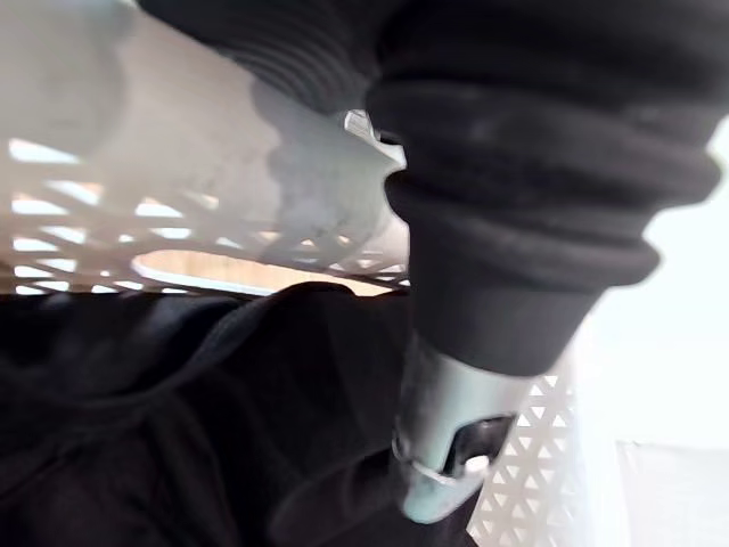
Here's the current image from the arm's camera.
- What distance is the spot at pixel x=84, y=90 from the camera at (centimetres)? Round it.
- 6 cm
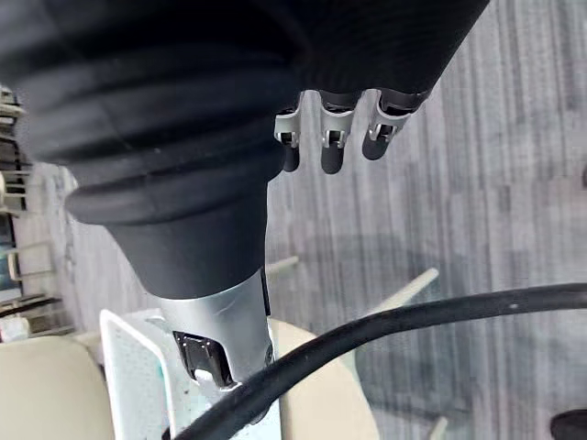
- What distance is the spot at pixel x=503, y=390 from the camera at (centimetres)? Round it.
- 54 cm
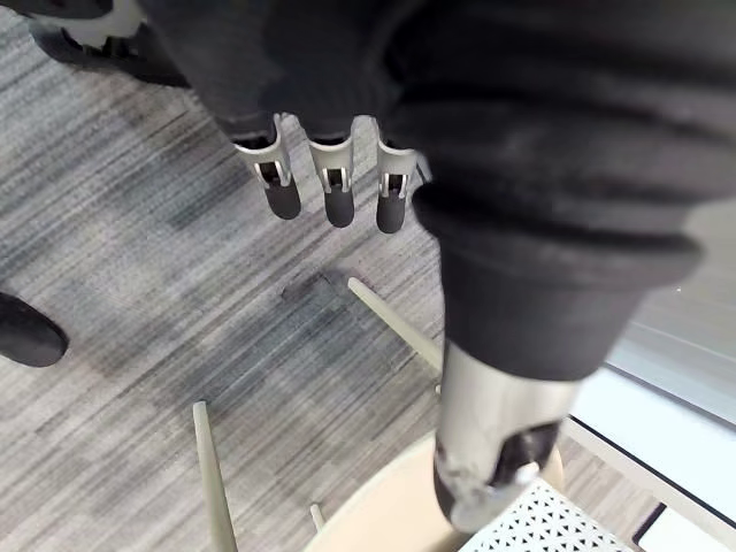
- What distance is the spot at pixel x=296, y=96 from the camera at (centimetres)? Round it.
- 7 cm
